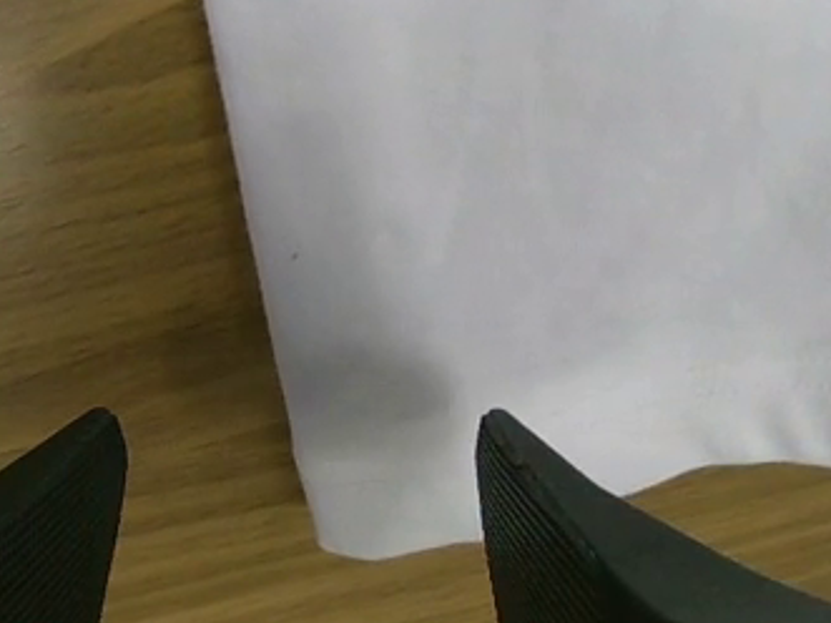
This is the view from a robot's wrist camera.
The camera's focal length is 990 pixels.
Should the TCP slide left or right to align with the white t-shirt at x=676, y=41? Relative to the end effector, the white t-shirt falls on the right.
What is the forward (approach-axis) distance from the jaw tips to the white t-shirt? In the pointing direction, the distance still to close between the jaws and the white t-shirt is 4.4 cm.
